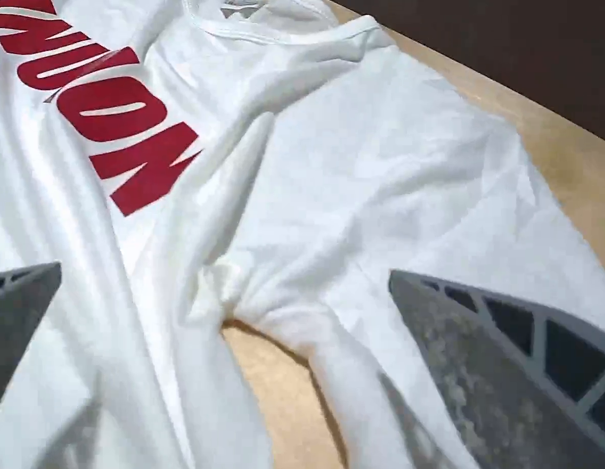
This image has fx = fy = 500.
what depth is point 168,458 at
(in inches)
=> 5.6 in
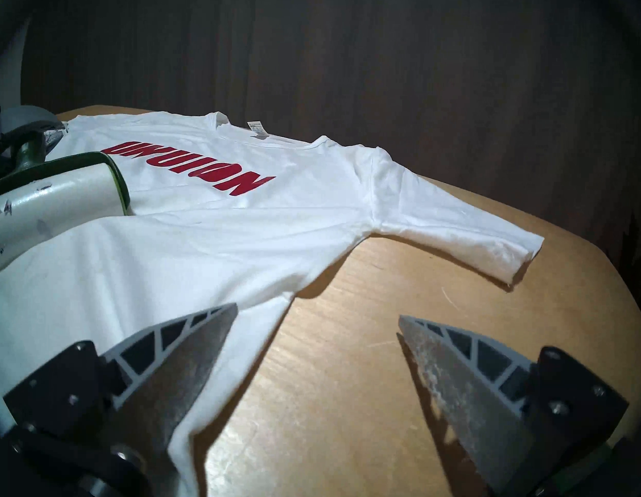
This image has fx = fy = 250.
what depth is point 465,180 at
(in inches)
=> 34.1 in
